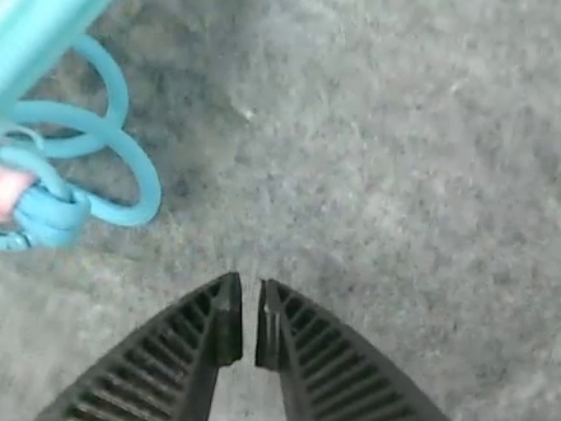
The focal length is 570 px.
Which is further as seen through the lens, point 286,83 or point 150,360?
point 286,83

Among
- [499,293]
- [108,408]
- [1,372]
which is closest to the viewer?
[108,408]

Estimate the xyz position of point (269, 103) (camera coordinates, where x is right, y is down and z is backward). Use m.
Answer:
(-0.004, -0.034, -0.184)

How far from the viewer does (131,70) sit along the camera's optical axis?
0.180 meters

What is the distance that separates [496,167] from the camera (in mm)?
189

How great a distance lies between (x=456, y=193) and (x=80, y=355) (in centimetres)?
12.5

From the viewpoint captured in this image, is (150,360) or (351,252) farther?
(351,252)

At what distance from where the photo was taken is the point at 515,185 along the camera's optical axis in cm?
18.9

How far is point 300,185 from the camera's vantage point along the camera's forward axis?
0.180 metres

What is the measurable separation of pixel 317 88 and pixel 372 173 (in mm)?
33

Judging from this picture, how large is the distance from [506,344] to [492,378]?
12mm

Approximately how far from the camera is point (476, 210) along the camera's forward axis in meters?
0.186

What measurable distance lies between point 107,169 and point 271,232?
0.174 ft

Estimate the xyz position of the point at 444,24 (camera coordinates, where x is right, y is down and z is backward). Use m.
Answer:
(0.057, -0.064, -0.196)

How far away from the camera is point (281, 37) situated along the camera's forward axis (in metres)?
0.188

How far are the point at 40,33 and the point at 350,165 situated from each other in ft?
0.344

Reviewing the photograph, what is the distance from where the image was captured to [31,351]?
16.2 centimetres

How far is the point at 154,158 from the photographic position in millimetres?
176

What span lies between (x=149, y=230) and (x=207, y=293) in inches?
2.16

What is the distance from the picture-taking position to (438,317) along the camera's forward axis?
7.00 inches

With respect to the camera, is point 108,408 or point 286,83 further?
point 286,83

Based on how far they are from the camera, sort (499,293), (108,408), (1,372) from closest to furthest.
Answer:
(108,408) < (1,372) < (499,293)

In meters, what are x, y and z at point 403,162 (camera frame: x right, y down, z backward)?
(0.040, -0.016, -0.186)
